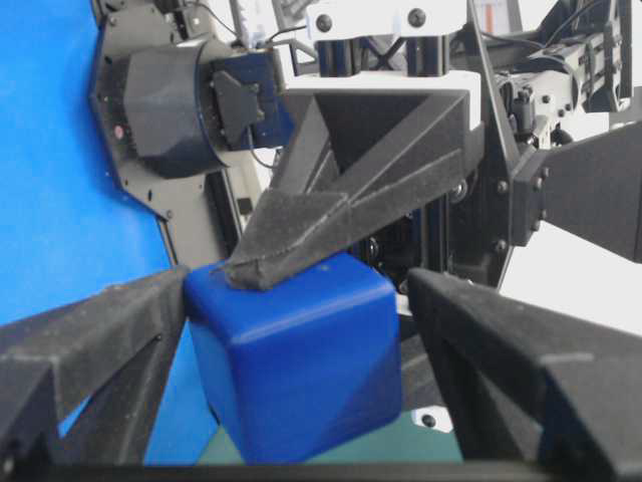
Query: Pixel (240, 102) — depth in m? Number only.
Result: 0.589
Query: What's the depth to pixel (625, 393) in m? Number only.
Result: 0.080
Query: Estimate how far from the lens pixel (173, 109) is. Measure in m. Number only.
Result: 0.573
